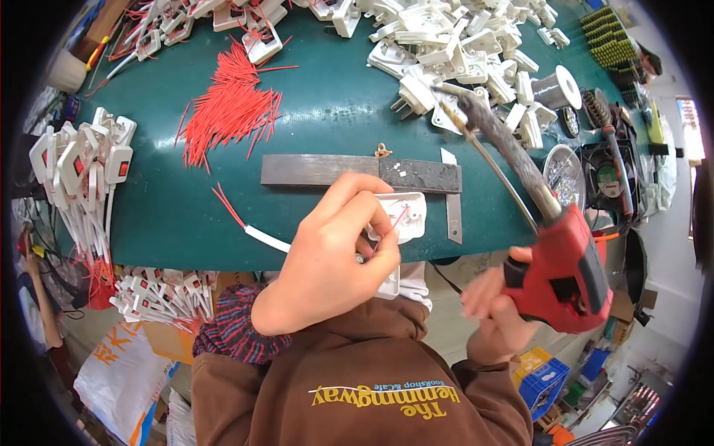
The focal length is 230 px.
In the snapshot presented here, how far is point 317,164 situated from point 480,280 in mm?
175

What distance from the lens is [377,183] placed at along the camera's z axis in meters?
0.184

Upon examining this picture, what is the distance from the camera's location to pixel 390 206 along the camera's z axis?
194mm

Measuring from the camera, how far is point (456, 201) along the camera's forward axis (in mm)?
233

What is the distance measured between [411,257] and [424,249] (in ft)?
0.054

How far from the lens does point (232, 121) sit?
0.623 ft

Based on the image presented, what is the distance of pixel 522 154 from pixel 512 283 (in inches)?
4.03

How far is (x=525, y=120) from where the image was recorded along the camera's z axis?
0.209 meters

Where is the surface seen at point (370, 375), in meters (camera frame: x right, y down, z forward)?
(0.010, 0.183, 0.224)

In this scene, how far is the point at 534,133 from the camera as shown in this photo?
0.202m

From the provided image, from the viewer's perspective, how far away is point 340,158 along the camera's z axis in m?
0.197

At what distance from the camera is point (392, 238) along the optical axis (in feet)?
0.561

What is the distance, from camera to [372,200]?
0.159m

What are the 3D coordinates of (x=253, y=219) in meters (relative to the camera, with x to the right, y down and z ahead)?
(-0.107, 0.000, 0.209)

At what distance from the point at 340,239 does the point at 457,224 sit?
0.152 metres

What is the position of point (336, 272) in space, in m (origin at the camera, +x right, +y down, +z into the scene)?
(-0.016, 0.033, 0.139)

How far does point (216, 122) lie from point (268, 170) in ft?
0.287

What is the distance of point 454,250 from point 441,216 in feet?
0.143
